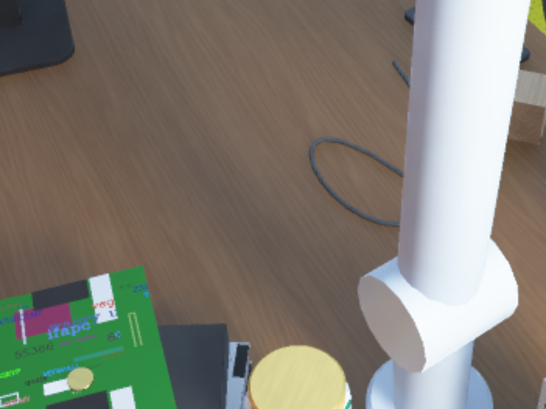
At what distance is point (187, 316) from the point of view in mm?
923

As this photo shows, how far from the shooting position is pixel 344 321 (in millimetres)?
908

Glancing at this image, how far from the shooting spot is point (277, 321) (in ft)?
2.99

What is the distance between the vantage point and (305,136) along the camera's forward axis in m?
1.08

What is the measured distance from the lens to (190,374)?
0.81 meters

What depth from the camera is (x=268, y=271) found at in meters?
0.95
